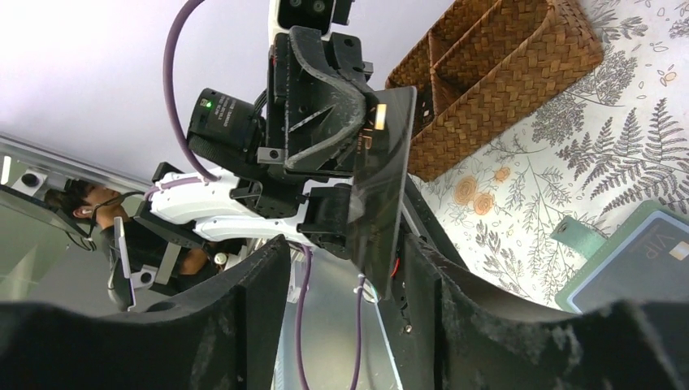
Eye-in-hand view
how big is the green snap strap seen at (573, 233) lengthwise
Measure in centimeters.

3.7

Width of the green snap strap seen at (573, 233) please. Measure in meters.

0.021

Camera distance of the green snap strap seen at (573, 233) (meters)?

0.278

